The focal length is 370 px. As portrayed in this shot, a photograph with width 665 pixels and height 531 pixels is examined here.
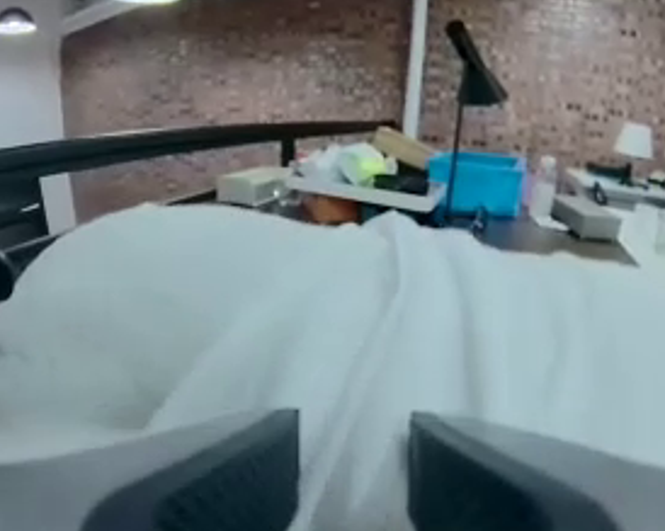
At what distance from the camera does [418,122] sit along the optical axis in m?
2.69

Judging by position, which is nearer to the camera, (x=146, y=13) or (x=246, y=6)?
(x=246, y=6)

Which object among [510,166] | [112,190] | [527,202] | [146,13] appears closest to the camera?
[527,202]

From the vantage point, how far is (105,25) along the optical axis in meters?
4.05

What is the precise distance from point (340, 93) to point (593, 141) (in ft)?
6.83

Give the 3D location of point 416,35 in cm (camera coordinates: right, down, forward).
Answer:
(62.2, -173.9, 241.0)

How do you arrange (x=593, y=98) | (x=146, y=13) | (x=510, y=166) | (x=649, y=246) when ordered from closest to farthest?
1. (x=649, y=246)
2. (x=510, y=166)
3. (x=593, y=98)
4. (x=146, y=13)

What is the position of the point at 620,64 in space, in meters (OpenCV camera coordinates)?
(2.041, -1.408, 1.936)

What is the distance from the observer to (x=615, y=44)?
190.5 cm

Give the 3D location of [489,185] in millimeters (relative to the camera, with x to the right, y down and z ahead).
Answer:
(463, -234, 1008)

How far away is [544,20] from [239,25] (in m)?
2.81

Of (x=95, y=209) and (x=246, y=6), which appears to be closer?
(x=246, y=6)

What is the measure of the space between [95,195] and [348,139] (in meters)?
4.44

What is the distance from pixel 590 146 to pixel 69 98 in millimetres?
6986

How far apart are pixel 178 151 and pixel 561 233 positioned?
1.14m

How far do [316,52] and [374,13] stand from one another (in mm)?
621

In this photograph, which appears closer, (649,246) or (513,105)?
(649,246)

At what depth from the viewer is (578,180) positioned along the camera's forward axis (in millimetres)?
1806

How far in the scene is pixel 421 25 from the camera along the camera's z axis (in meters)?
2.38

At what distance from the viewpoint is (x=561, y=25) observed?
2033 mm

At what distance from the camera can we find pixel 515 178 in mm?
980

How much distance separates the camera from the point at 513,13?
2.16 m

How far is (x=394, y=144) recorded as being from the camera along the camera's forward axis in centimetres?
121.3
